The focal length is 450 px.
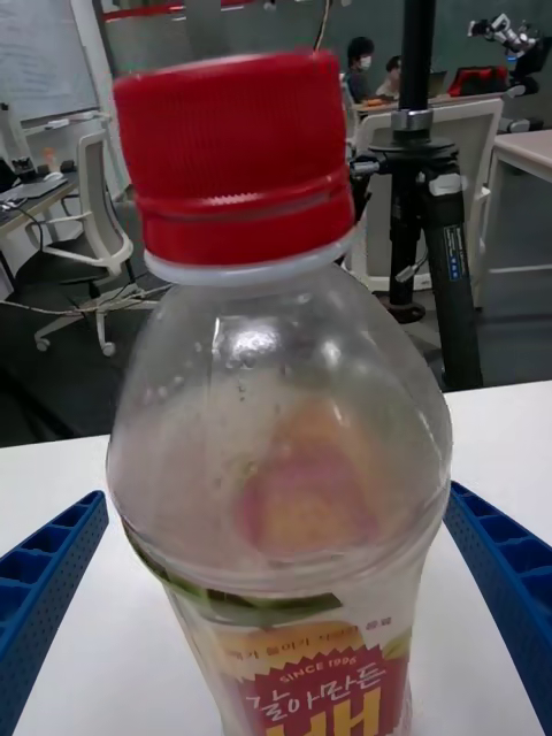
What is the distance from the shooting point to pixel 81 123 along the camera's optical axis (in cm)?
370.2

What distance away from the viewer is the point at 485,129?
1.310 m

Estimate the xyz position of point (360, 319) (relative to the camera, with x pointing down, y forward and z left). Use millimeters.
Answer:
(-8, 71, -14)

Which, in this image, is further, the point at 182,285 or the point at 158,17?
the point at 158,17

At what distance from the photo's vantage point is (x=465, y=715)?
0.544 ft

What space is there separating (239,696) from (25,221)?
1.910 meters

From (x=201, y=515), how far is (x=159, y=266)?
0.124ft

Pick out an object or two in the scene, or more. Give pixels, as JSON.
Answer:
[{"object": "small clear plastic bottle", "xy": [283, 460]}]

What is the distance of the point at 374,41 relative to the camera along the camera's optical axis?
4866 mm

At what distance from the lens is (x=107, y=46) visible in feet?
17.848

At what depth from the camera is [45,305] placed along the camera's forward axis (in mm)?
2625

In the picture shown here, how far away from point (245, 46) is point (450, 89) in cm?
311.0

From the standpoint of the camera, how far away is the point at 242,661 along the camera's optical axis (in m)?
0.082

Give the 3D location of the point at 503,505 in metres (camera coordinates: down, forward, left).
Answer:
(0.072, 0.240, -0.124)

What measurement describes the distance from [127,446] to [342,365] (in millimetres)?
38

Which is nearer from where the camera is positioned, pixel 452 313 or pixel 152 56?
pixel 452 313

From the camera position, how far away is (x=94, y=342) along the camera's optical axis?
227.9cm

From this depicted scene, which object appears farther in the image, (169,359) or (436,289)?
(436,289)
